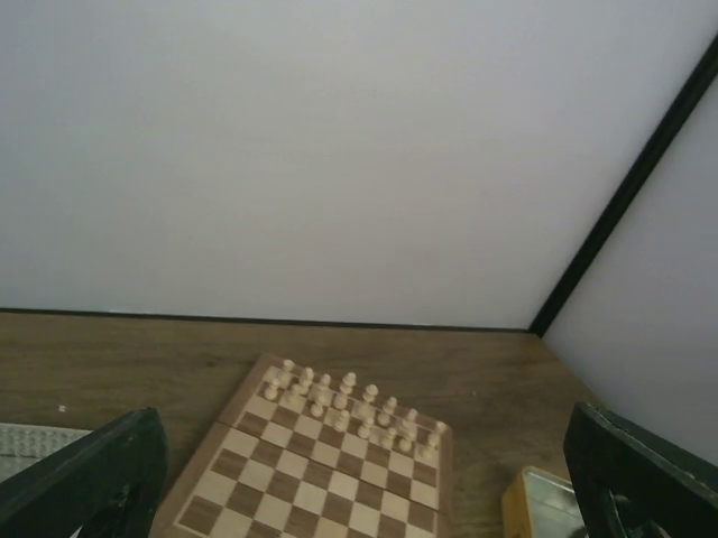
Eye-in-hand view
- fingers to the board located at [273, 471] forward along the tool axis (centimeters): 27
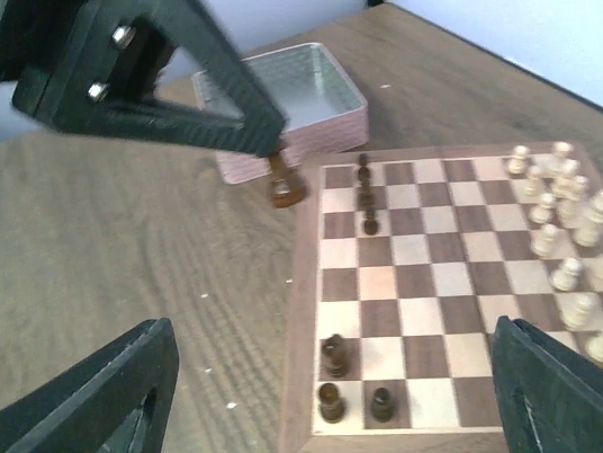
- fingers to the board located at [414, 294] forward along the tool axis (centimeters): 20
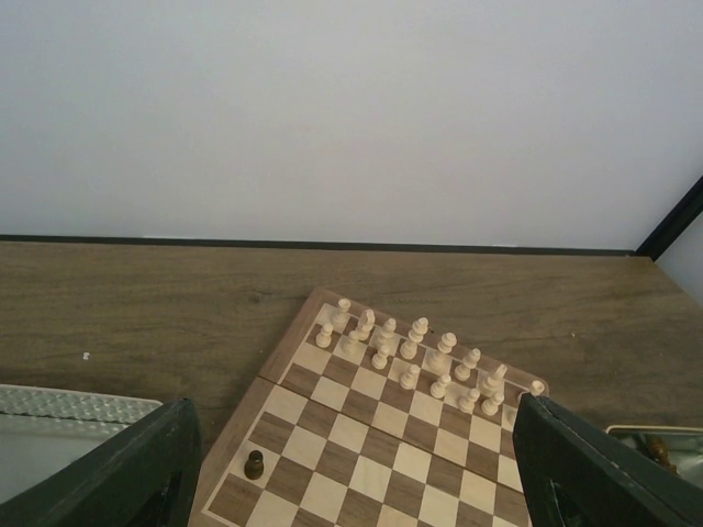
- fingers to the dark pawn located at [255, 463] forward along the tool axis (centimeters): 16
